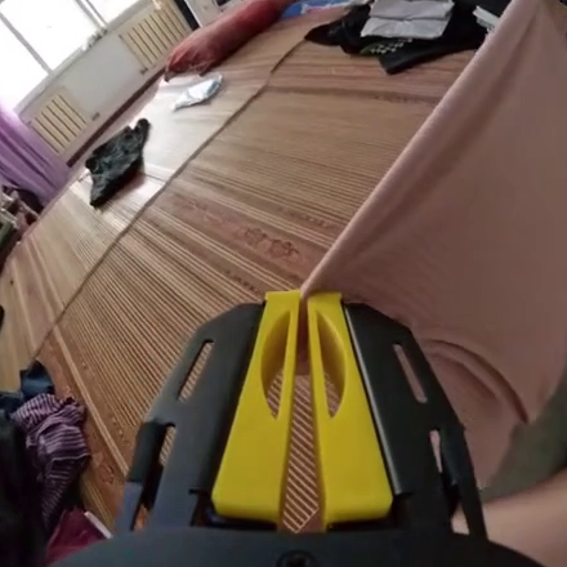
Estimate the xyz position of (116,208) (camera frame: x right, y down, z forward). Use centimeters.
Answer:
(-71.9, -32.6, 145.6)

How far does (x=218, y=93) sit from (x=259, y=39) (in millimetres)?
478

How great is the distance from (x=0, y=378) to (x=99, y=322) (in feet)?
2.51

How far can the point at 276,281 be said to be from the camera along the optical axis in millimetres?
866

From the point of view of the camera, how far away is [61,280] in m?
1.40

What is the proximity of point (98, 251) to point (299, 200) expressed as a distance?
0.87 m

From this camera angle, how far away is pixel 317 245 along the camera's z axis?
0.87 metres

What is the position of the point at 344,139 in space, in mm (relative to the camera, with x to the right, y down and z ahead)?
(177, -424, 1012)

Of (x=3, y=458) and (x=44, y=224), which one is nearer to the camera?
(x=3, y=458)

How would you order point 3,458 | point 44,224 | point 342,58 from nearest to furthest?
point 3,458 → point 342,58 → point 44,224

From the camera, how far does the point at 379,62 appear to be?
1.12 meters

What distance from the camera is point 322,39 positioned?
135.7 cm

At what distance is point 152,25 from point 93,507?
207.00 inches

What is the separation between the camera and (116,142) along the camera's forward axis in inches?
71.65

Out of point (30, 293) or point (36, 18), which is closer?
point (30, 293)

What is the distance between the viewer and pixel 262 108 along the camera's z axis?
4.290 ft

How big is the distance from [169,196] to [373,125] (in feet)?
2.48

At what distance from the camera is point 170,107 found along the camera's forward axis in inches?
69.84

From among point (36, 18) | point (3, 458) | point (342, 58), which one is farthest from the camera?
point (36, 18)

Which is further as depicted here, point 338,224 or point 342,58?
point 342,58

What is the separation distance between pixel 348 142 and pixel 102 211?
113.5cm

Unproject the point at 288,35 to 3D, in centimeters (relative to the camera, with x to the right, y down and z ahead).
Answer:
(1.2, -122.9, 156.2)

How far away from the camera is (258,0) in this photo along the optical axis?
1772mm
